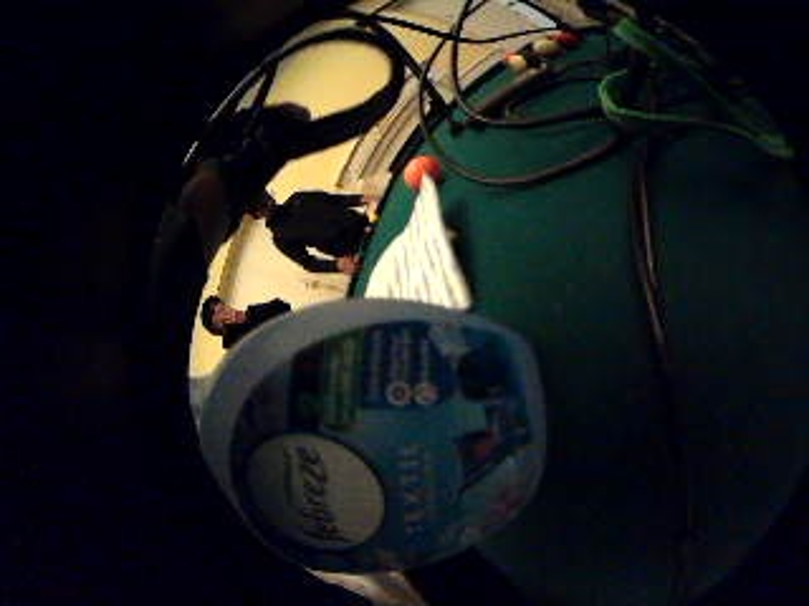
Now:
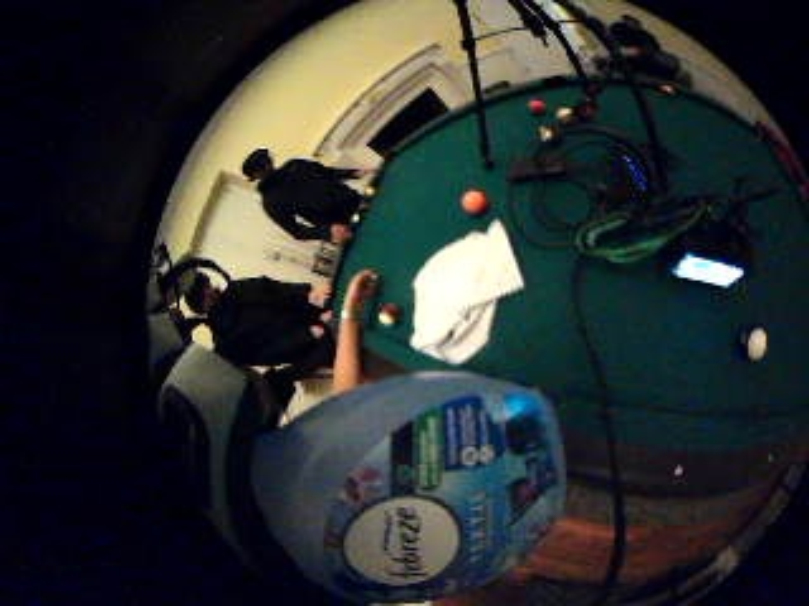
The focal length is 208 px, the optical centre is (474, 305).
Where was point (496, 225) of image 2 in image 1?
[426, 184]
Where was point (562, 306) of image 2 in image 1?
[567, 371]
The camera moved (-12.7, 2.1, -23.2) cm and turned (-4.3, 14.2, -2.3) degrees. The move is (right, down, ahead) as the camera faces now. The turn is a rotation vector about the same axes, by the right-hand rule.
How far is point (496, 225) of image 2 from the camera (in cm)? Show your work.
Same point in image 1: (426, 184)
Lens distortion: too large to triangulate
Depth ~ 38.4 cm
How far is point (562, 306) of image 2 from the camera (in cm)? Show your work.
Same point in image 1: (567, 371)
Lens distortion: too large to triangulate
Depth ~ 32.2 cm
